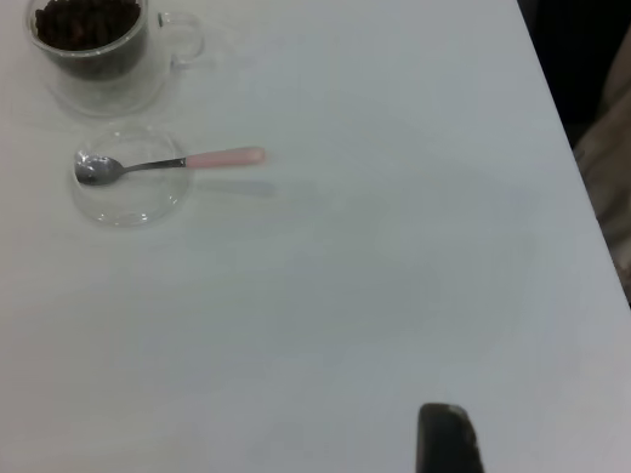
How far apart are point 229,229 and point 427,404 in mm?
182

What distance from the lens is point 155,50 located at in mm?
590

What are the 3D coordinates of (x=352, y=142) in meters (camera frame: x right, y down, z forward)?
(0.028, -0.071, 0.559)

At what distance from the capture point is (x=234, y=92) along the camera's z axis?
1.903 ft

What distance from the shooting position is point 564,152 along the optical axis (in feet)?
1.823

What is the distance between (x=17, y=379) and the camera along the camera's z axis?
471 millimetres

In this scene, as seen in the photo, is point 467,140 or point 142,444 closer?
point 142,444

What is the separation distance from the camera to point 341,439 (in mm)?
454

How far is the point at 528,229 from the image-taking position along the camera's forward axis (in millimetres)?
524

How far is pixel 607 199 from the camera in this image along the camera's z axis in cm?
79.0

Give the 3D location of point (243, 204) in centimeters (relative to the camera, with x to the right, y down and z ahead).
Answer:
(-5.2, -2.3, 53.3)

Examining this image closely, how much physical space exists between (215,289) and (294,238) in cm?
6.6

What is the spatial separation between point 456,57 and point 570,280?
0.206 metres

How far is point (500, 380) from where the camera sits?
473mm

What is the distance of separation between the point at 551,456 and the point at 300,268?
0.200m

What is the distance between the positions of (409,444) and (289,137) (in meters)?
0.243

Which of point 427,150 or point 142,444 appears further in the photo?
point 427,150

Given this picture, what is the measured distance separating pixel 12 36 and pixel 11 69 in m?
0.034

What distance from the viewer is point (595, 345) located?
0.484m

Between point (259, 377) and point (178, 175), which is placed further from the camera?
point (178, 175)

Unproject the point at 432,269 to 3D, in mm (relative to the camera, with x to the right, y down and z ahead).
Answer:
(81, 23, 509)
